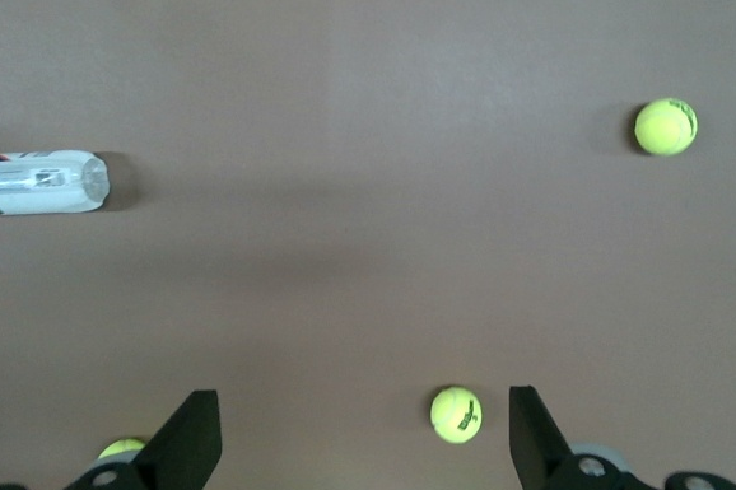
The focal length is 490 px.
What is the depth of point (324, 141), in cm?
62.5
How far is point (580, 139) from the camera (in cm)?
62.9
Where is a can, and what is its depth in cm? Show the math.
Pixel: (45, 183)
Endpoints: (47, 152), (49, 213)
Size in pixels = √((49 − 47)² + (213 − 152)²) = 61 px
Real size ≈ 7.1 cm
Depth = focal length × real size ÷ size in pixels = 490 × 7.1 ÷ 61 = 57.0 cm
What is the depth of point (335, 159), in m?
0.630
